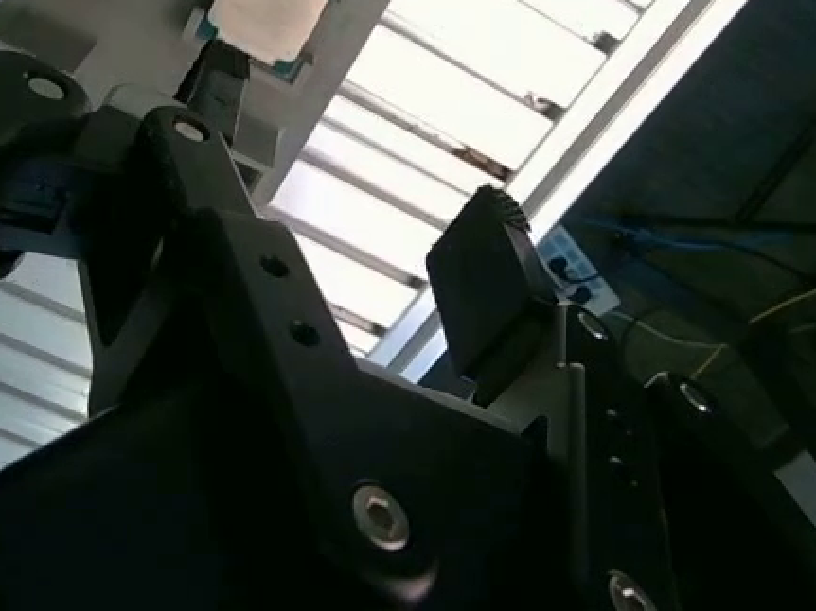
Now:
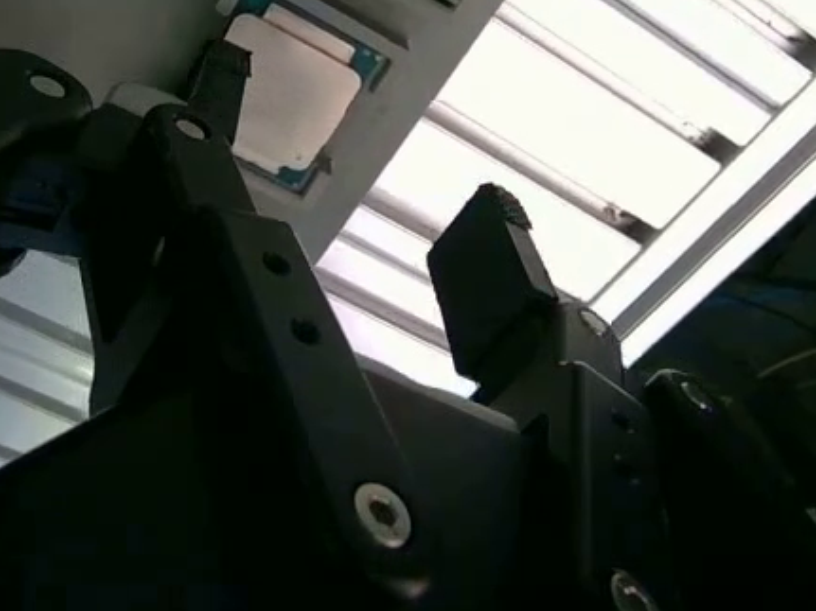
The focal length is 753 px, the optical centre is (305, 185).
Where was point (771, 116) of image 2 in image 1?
[638, 15]
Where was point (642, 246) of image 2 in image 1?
[554, 123]
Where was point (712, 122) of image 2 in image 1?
[603, 26]
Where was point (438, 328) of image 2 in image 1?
[402, 195]
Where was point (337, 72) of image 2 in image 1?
out of view
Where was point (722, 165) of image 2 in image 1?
[607, 55]
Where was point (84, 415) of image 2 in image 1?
hidden
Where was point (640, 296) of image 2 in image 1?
[556, 164]
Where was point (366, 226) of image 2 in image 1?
[343, 112]
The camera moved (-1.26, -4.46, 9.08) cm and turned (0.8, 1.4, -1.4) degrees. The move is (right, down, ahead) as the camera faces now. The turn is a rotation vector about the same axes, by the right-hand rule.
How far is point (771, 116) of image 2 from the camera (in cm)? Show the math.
Same point in image 1: (638, 15)
Lens distortion: small
Without the rotation = (638, 15) rotated by (-0.8, -1.4, 1.4) degrees = (619, 36)
Disparity in x = 619 - 771 = -152 px
Pixels from centre = 619 - 305 = 314 px
Depth = (focal length * move right - pixels from centre * move ahead) / disparity = (753 * (-1.26) - 314 * 9.08) / (-152) = (-948.78 - 2851.12) / (-152) = -3799.9 / (-152) = 25.0 cm
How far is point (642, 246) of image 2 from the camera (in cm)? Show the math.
Same point in image 1: (554, 123)
Lens distortion: small
Without the rotation = (554, 123) rotated by (-0.8, -1.4, 1.4) degrees = (535, 140)
Disparity in x = 535 - 642 = -107 px
Pixels from centre = 535 - 305 = 230 px
Depth = (focal length * move right - pixels from centre * move ahead) / disparity = (753 * (-1.26) - 230 * 9.08) / (-107) = (-948.78 - 2088.4) / (-107) = -3037.18 / (-107) = 28.4 cm
